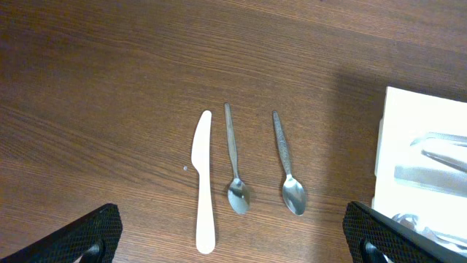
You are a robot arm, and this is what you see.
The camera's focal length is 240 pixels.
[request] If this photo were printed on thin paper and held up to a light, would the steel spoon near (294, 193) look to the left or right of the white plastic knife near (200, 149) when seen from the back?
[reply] left
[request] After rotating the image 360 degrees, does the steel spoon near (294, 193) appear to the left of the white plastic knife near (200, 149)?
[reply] no
